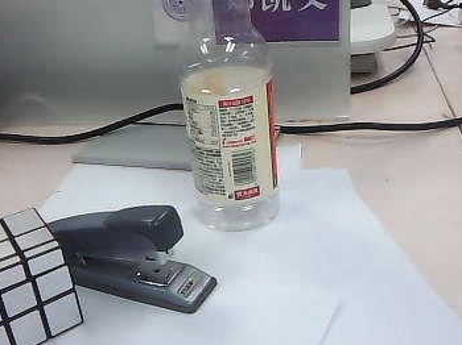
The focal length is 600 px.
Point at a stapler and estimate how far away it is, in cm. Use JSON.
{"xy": [116, 250], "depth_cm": 37.2}
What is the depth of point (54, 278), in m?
0.337
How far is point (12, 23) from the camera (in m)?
0.607
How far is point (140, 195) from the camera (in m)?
0.498
